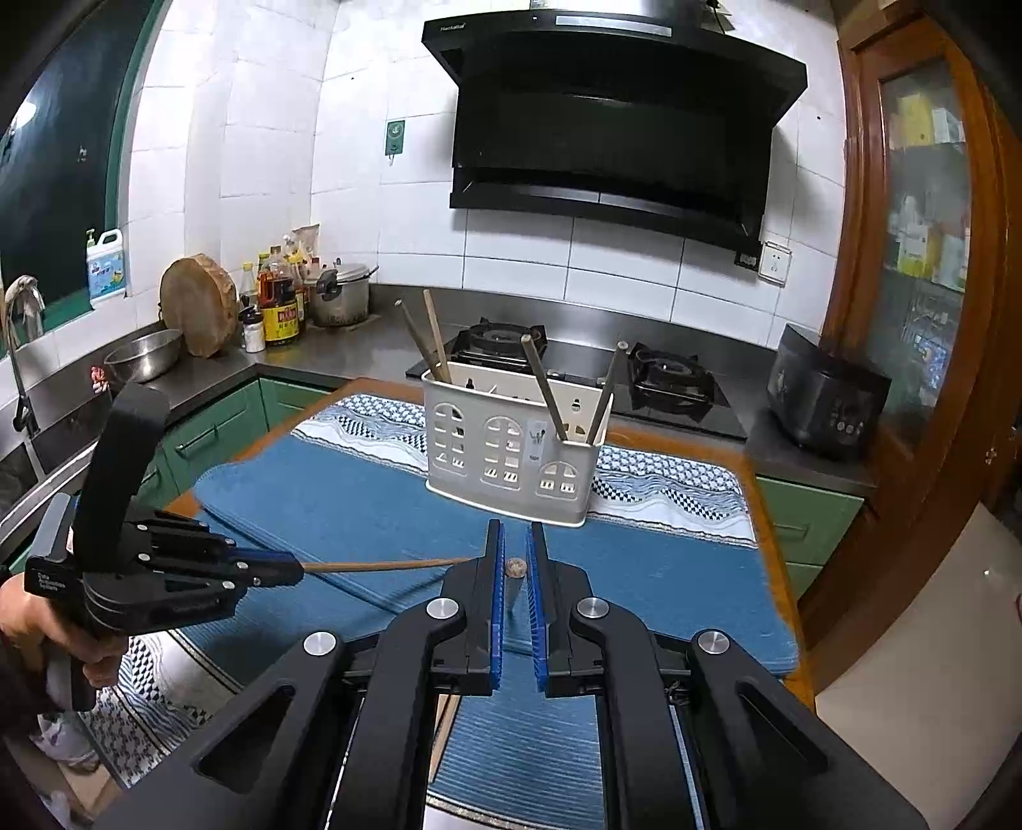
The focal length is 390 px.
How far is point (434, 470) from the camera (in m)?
0.45
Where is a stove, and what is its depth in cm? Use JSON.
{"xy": [662, 387], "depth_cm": 86.1}
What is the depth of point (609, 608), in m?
0.08
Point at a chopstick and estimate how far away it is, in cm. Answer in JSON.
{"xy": [544, 384], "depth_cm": 31.5}
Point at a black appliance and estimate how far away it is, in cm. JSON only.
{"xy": [828, 399], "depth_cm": 61.0}
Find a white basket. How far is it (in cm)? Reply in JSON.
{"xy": [495, 451], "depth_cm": 40.3}
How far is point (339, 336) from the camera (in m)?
1.07
